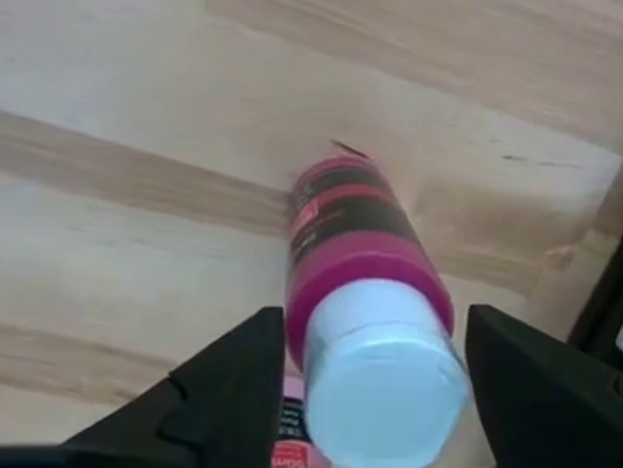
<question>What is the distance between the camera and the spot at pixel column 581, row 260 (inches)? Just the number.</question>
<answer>7.4</answer>
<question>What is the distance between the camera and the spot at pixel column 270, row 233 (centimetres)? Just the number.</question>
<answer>18.2</answer>
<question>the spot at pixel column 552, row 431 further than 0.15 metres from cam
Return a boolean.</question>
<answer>false</answer>
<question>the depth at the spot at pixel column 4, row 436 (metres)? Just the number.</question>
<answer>0.210</answer>
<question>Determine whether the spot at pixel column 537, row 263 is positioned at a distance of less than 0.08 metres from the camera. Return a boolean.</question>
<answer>false</answer>
